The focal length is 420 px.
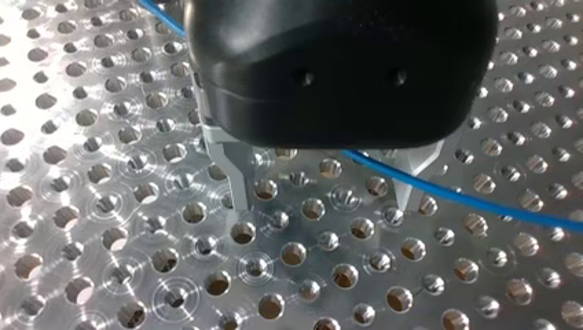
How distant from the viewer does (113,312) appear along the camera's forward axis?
13.7 cm

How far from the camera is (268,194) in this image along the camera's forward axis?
0.166m

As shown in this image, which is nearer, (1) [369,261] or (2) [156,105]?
(1) [369,261]

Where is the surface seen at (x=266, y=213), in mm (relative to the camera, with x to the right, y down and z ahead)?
(-11, 14, 159)

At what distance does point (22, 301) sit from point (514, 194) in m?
0.186

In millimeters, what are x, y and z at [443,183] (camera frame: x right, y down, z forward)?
(60, 2, 172)

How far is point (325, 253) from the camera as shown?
153mm

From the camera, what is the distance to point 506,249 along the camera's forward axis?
160 millimetres

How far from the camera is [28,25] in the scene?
19.6cm

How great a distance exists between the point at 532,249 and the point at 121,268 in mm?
152

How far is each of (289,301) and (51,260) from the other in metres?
0.083

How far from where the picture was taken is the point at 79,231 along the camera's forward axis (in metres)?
0.150

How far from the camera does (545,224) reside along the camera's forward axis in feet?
0.535

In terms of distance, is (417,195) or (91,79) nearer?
(417,195)

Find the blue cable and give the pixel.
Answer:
(439, 191)

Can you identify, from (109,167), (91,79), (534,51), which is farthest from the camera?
(534,51)

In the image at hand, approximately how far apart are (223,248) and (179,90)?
7.7cm

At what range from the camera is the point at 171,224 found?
15.4 centimetres
